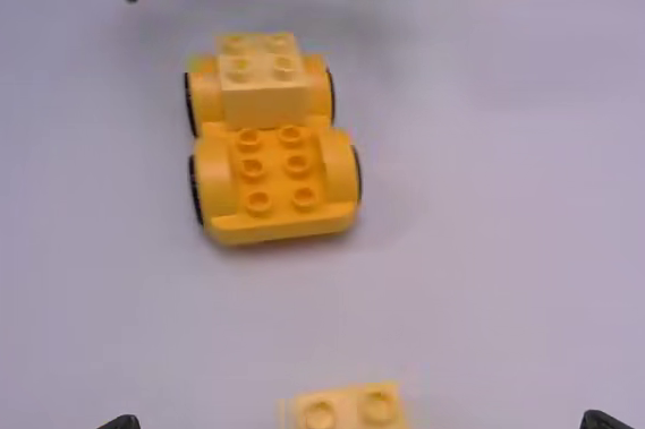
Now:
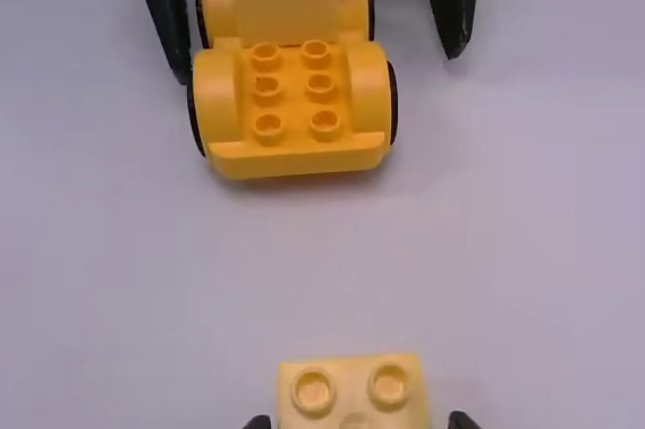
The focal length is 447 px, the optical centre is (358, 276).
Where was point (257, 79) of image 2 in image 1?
[245, 162]
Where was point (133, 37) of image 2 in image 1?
[118, 113]
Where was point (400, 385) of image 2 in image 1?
[386, 407]
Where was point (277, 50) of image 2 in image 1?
[258, 134]
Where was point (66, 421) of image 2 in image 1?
out of view
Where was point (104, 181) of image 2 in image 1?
[107, 248]
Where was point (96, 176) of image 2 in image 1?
[99, 243]
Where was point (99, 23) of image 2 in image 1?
[84, 99]
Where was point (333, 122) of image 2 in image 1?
[312, 197]
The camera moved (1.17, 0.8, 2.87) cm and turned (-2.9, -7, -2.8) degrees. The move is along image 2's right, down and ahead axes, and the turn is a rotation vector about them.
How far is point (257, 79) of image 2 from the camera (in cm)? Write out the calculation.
Same point in image 1: (245, 162)
Lens distortion: small
With the camera's turn undone = (245, 162) rotated by (2.9, 7, 2.8) degrees = (307, 136)
Shift in y = 136 - 79 = 57 px
Pixels from centre = 136 - 276 = -140 px
Depth = (focal length · move down - pixels from centre · move ahead) / shift = (447 · 0.8 - (-140) · 2.87) / 57 = (357.6 - (-401.8)) / 57 = 759.4 / 57 = 13.3 cm
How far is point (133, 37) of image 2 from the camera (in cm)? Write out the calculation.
Same point in image 1: (118, 113)
Lens distortion: small
With the camera's turn undone = (118, 113) rotated by (2.9, 7, 2.8) degrees = (189, 87)
Shift in x = 189 - 133 = 56 px
Pixels from centre = 189 - 358 = -169 px
Depth = (focal length · move right - pixels from centre · move ahead) / shift = (447 · 1.17 - (-169) · 2.87) / 56 = (522.99 - (-485.03)) / 56 = 1008.02 / 56 = 18.0 cm
